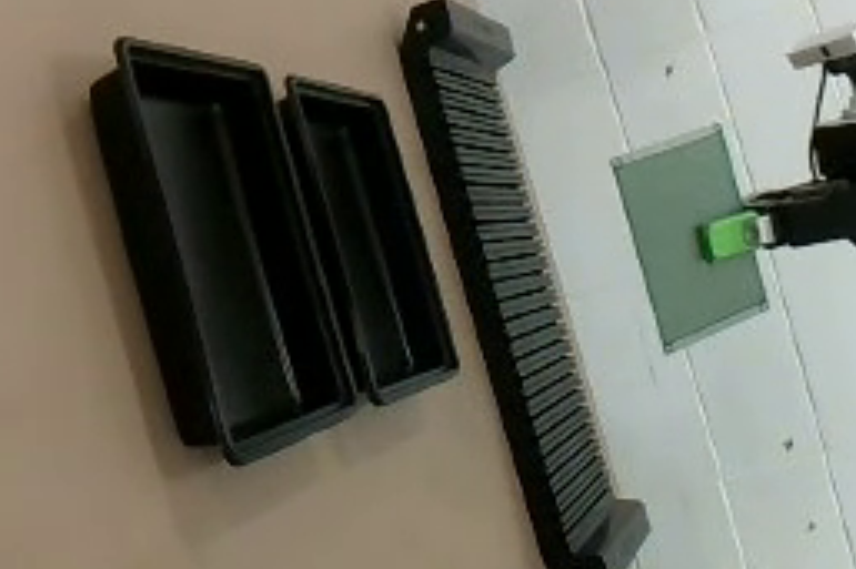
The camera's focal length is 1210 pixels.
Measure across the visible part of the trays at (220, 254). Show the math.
Actual size ≈ 18.8 cm
Edge pixels: (164, 47), (275, 451)
Apparent size = √((275 − 164)² + (451 − 47)²) = 419 px
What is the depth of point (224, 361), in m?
0.549
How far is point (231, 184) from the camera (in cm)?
59.2
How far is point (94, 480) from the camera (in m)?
0.436
